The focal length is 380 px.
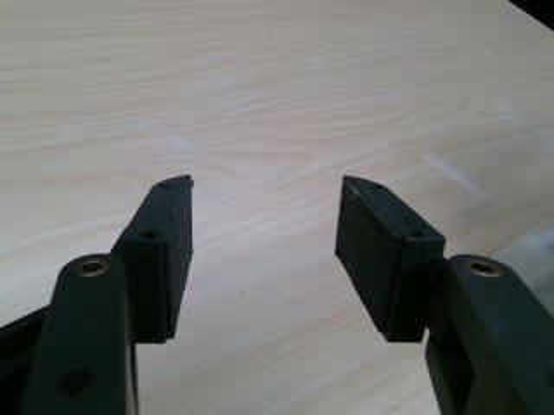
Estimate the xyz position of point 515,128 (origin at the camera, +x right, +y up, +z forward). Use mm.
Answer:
(223, 74, 374)

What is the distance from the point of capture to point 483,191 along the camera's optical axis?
11.98 inches

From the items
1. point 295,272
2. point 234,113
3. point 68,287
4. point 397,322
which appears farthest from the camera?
point 234,113

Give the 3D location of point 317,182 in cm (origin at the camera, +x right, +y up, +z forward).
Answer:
(2.7, 1.7, 25.9)

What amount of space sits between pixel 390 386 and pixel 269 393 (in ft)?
0.21

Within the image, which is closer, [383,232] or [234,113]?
[383,232]

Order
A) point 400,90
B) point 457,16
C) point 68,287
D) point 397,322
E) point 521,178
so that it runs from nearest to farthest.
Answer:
point 68,287, point 397,322, point 521,178, point 400,90, point 457,16

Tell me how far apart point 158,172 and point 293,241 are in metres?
0.09

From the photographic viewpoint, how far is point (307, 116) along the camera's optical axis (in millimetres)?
299

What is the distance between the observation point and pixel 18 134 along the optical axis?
21.3cm

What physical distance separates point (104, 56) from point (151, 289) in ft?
0.85

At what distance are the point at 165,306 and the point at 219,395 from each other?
0.10m

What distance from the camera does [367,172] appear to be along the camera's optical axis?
0.28 metres

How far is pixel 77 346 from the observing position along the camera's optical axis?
0.173 ft

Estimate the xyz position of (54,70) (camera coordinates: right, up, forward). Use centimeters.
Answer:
(-15.8, 9.8, 25.2)

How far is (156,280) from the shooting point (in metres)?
0.08

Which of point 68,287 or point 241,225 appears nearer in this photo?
point 68,287

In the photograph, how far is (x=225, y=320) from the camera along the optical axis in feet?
0.61

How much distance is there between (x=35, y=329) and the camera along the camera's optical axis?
66mm

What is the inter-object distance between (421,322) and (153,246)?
2.41 inches

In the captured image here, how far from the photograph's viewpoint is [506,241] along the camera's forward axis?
278 millimetres

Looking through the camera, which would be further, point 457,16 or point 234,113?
point 457,16

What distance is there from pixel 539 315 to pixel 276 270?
0.502 feet
